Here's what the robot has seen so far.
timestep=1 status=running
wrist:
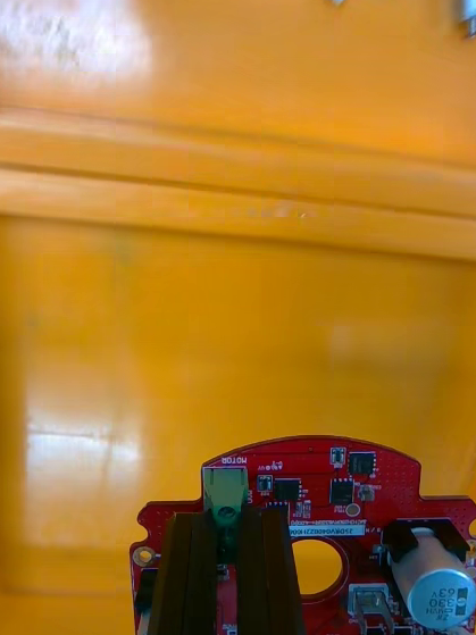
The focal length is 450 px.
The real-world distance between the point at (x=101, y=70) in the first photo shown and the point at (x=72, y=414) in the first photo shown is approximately 18 cm.
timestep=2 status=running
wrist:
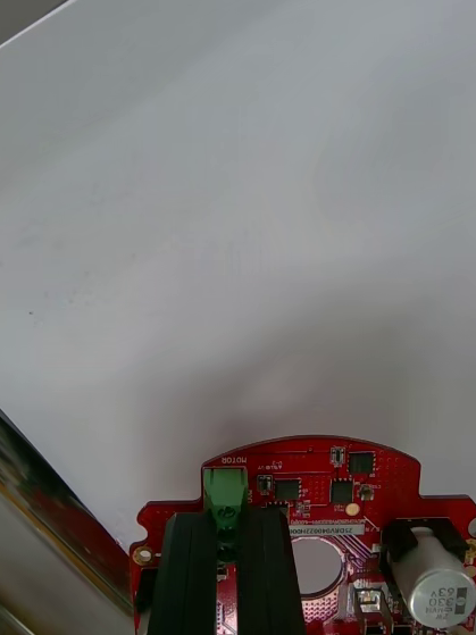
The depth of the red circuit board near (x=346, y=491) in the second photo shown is 13 cm.
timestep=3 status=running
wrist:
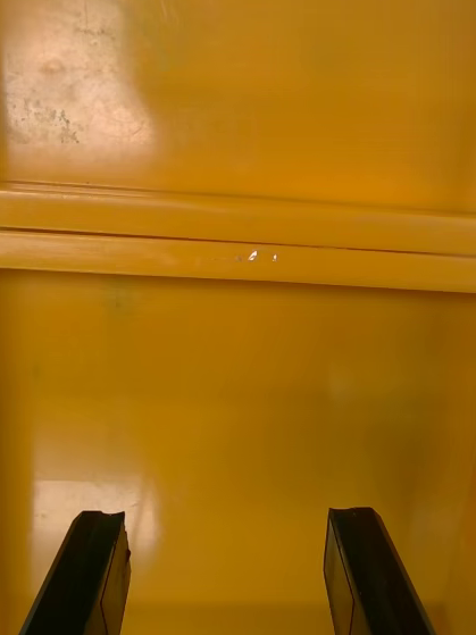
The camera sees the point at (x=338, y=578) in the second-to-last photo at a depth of 13 cm.
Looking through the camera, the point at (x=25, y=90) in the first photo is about 20 cm away.
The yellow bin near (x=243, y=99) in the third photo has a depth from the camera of 23 cm.
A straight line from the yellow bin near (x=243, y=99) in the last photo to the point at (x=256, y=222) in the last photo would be 9 cm long.
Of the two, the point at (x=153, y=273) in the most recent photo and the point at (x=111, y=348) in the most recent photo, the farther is the point at (x=111, y=348) in the most recent photo.
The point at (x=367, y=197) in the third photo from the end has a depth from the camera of 16 cm.
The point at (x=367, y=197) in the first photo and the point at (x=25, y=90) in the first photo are 16 cm apart.
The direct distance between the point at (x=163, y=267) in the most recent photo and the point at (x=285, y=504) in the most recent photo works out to 18 cm.
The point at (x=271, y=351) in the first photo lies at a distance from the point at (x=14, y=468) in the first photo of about 17 cm.
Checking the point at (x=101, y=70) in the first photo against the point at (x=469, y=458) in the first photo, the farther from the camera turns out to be the point at (x=469, y=458) in the first photo.
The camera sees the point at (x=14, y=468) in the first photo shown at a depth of 27 cm.
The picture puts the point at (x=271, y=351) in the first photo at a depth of 25 cm.
